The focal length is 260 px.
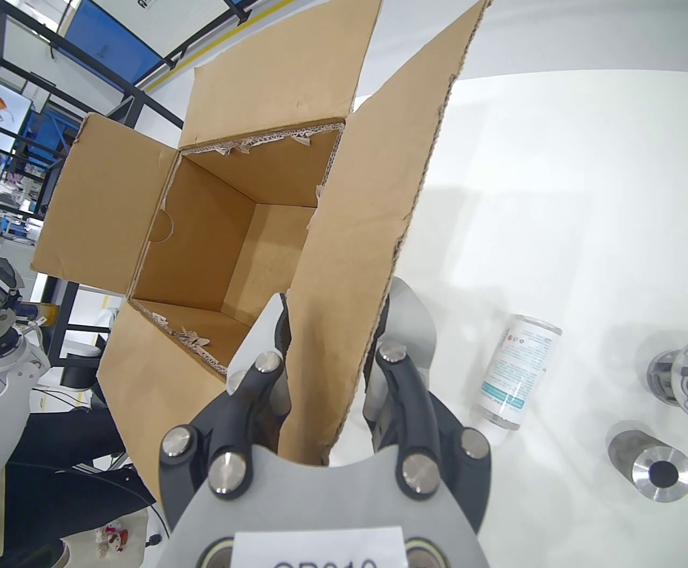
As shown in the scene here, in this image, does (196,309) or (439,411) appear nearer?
(439,411)

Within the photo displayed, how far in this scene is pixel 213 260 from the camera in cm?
42.7

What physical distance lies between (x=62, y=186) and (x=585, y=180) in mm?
580

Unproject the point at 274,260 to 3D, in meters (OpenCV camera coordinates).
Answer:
(-0.094, -0.039, 0.416)

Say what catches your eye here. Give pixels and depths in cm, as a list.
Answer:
- small white bottle (515, 370): 21.6 cm

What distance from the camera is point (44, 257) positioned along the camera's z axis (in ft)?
0.972

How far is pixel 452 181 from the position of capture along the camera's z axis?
30.8 centimetres

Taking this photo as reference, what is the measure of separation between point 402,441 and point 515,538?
288 mm

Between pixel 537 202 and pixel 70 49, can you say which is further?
pixel 70 49

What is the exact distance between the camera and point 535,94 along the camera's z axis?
270 millimetres

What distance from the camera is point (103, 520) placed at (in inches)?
25.00

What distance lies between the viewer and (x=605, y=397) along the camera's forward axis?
0.668 ft

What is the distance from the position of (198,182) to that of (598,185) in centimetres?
48.6

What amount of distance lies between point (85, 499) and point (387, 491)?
987 mm

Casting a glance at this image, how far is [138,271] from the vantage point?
355 millimetres

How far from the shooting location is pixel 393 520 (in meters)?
0.050

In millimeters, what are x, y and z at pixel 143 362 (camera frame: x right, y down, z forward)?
(-206, 82, 280)

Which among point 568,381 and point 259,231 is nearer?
point 568,381
